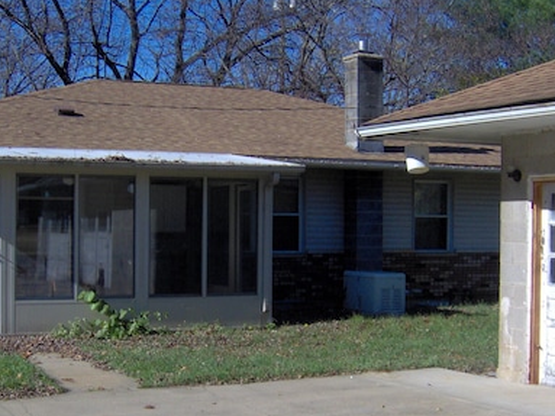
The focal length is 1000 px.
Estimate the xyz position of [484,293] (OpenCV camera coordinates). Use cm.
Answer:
(416, 172, 2015)

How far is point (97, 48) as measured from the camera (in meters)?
33.7

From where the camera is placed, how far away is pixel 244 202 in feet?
50.7

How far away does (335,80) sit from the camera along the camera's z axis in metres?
34.0

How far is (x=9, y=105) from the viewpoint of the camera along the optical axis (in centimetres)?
1705

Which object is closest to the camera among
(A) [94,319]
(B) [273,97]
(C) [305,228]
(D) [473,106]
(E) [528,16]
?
(D) [473,106]

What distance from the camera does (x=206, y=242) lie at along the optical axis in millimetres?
15138

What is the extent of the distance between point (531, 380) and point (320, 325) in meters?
5.57

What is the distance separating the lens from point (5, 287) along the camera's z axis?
1369 cm

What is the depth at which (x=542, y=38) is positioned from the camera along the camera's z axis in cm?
3155

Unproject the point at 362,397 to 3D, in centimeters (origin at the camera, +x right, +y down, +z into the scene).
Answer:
(85, 189, 992)

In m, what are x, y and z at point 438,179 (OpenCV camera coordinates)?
(3.13, -0.56, 19.63)

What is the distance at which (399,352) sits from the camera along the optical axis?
12.8m

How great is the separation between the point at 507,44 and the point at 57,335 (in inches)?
924

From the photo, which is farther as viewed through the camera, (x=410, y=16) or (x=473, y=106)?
(x=410, y=16)

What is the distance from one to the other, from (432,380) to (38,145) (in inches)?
282

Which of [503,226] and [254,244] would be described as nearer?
[503,226]

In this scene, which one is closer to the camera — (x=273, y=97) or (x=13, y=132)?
(x=13, y=132)

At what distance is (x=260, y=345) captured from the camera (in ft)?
44.4

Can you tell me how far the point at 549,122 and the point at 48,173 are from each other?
720cm

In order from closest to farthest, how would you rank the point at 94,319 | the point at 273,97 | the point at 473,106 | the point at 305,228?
the point at 473,106
the point at 94,319
the point at 305,228
the point at 273,97

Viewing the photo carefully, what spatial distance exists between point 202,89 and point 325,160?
505cm

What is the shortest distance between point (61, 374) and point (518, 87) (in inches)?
229
